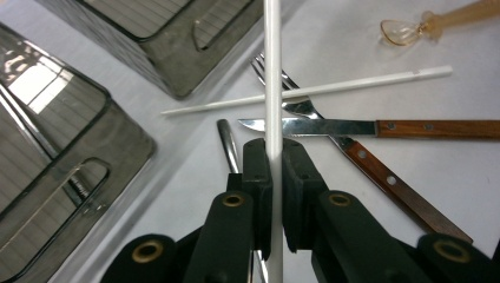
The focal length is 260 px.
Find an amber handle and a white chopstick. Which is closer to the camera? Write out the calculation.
Amber handle: pixel (429, 218), depth ≈ 17.0 cm
White chopstick: pixel (436, 72), depth ≈ 21.7 cm
Depths: 17.0 < 21.7
Closer: amber handle
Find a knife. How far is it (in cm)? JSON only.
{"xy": [423, 129], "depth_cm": 19.1}
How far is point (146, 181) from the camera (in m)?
0.201
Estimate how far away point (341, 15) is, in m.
0.246
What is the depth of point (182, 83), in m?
0.205
